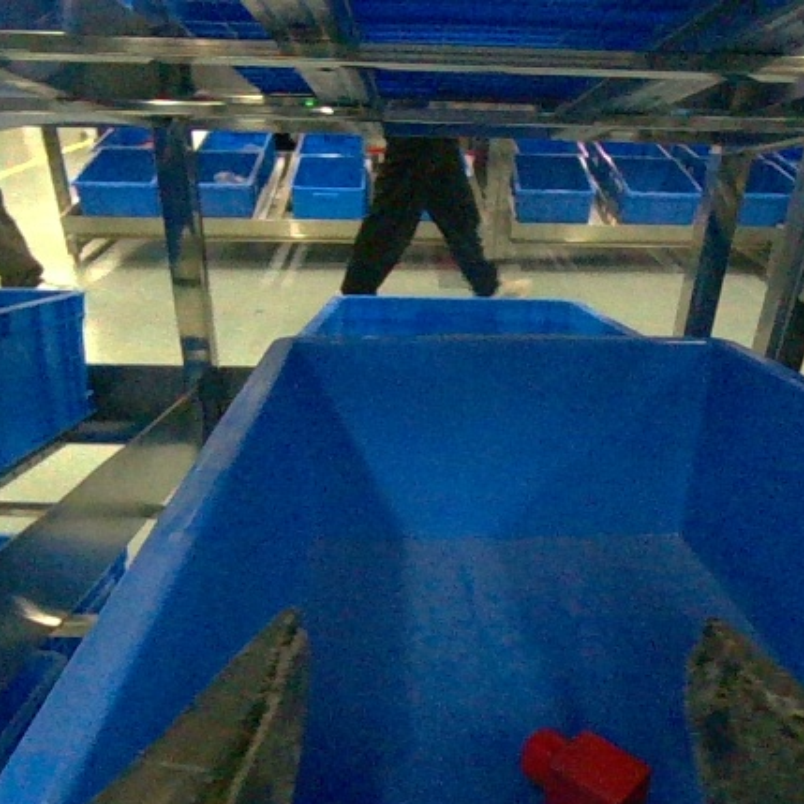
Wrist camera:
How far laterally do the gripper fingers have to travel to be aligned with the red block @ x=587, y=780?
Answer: Right by 2.5 in.
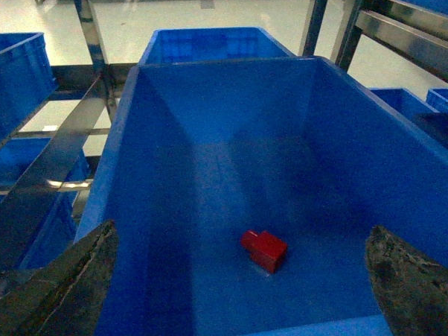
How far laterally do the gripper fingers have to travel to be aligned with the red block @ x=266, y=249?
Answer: Right by 2.2 in.
